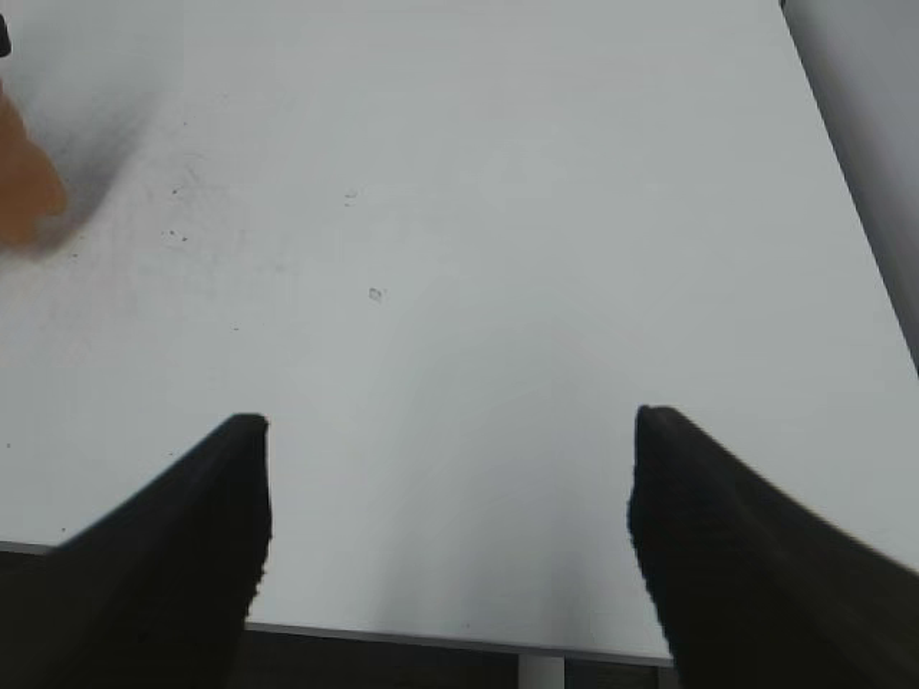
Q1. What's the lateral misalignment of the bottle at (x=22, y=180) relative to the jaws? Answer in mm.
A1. Should be 227mm to the left.

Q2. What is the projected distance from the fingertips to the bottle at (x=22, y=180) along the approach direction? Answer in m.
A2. 0.284m ahead.

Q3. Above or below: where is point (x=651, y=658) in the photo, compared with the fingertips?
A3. In the photo, point (x=651, y=658) is below the fingertips.

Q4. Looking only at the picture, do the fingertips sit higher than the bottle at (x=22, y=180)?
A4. No.

